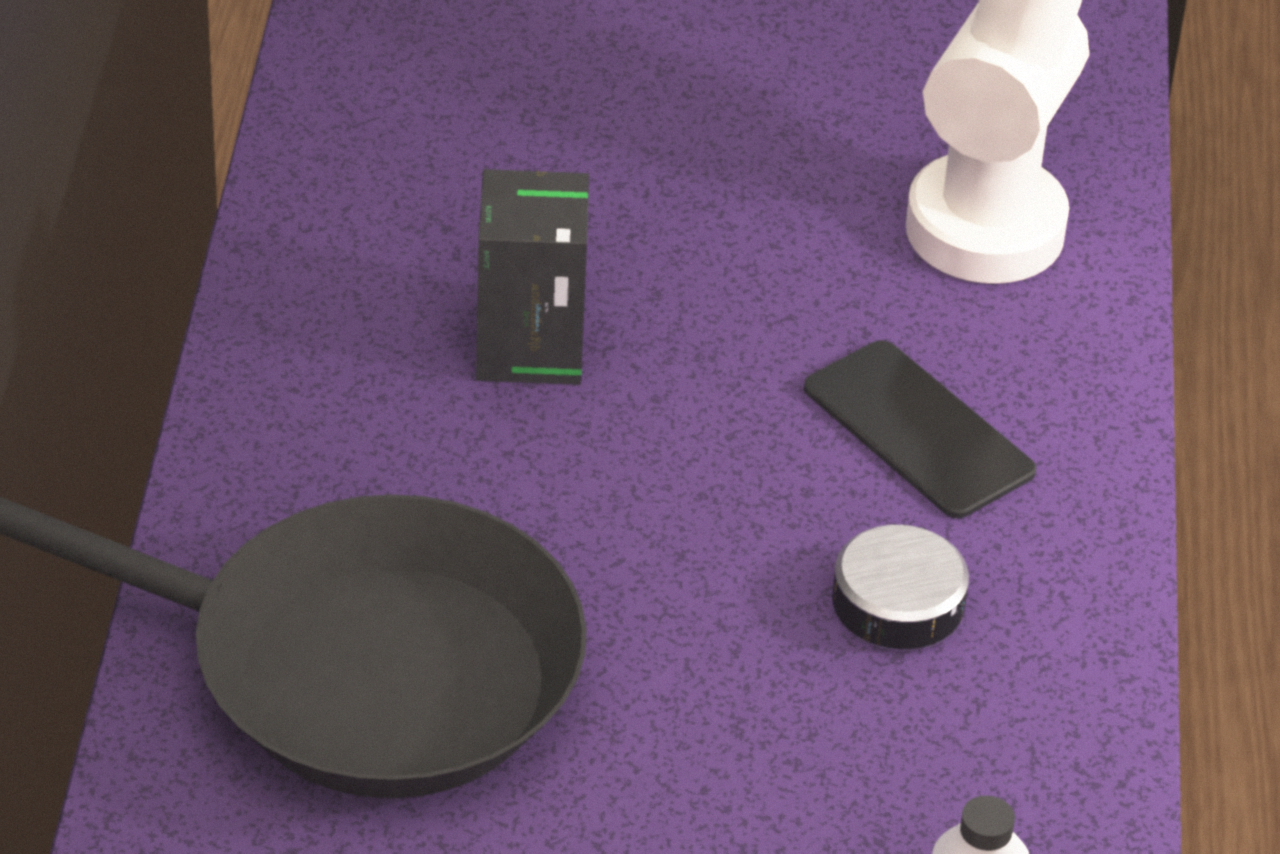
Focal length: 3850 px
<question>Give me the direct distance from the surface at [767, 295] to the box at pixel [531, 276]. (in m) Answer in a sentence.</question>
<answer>The actual distance between the surface at [767, 295] and the box at pixel [531, 276] is close to 0.21 m.</answer>
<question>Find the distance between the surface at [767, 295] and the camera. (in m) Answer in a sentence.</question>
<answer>Along the camera's viewing axis, the surface at [767, 295] is 2.68 m out.</answer>
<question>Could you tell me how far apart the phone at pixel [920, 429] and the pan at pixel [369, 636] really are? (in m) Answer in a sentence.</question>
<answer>Measured point to point, the phone at pixel [920, 429] and the pan at pixel [369, 636] are 0.41 m apart.</answer>
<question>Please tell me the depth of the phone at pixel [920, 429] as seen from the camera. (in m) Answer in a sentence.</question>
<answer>The camera's distance to the phone at pixel [920, 429] comes out to 2.57 m.</answer>
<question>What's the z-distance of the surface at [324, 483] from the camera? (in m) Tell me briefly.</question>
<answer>The scene depth at the surface at [324, 483] is 2.53 m.</answer>
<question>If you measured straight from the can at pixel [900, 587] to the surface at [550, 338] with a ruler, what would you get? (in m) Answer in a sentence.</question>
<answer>The distance of the can at pixel [900, 587] from the surface at [550, 338] is about 0.31 m.</answer>
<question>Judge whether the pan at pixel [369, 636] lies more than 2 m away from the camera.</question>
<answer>yes</answer>
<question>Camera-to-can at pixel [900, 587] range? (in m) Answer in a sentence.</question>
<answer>Seen from the camera, the can at pixel [900, 587] lies at a depth of 2.43 m.</answer>
